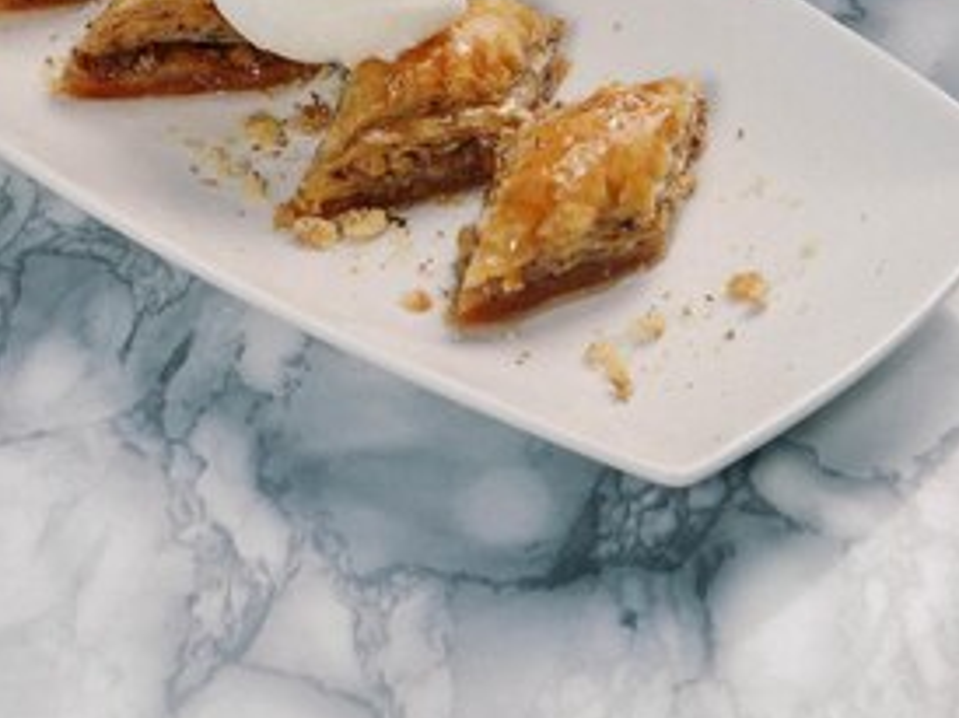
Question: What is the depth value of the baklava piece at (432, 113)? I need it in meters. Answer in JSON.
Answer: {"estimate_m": 0.789}

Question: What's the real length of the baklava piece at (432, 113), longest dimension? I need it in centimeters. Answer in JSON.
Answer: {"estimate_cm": 6.6}

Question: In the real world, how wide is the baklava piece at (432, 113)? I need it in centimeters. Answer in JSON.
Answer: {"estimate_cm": 2.9}

